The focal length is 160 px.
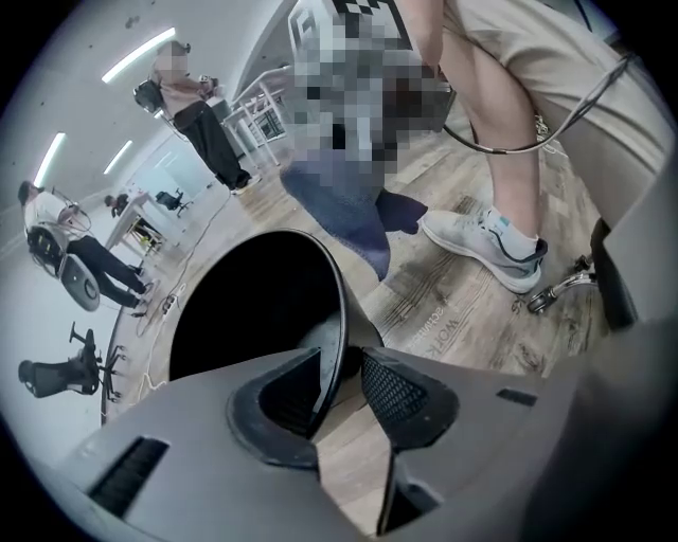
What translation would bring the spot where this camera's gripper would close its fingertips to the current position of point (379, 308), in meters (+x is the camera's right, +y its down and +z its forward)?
(0.080, 0.030, 0.230)

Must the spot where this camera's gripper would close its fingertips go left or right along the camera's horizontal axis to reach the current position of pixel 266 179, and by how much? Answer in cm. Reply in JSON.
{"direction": "left", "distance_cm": 65.0}

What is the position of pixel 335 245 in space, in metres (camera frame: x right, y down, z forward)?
(-0.014, -0.080, 0.489)

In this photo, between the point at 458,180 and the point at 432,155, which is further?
the point at 432,155

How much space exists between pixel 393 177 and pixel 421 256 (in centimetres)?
44.0

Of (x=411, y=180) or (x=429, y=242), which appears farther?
(x=411, y=180)

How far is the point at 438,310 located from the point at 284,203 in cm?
82.6

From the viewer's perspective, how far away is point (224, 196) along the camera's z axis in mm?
1594

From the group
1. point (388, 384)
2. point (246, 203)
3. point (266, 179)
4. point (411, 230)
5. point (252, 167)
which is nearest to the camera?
point (388, 384)

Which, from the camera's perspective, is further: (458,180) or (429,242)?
(458,180)

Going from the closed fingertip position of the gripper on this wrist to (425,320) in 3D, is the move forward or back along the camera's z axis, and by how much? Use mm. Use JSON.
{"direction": "forward", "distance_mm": 183}

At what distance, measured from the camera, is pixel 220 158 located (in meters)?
0.971

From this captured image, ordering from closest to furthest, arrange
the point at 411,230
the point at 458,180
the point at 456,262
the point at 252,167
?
the point at 411,230 → the point at 456,262 → the point at 458,180 → the point at 252,167

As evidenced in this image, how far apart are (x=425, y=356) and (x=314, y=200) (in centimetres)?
31.5

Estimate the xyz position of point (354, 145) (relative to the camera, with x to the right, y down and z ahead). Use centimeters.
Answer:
(1.1, -9.7, 10.5)

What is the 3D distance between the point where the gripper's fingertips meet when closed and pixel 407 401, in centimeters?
5.6

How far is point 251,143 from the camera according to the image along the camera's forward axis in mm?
3399

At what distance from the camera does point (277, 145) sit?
2.381 meters

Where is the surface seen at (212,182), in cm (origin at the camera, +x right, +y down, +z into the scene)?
(-343.7, -239.2, 332.6)

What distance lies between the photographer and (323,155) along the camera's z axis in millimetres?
107

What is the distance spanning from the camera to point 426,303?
0.310 metres

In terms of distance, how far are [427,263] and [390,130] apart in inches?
12.69

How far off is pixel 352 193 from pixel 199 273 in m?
1.025

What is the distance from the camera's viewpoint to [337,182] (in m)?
0.112

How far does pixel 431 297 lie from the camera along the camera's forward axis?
0.312 m

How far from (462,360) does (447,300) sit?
124 millimetres

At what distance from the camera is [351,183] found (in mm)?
112
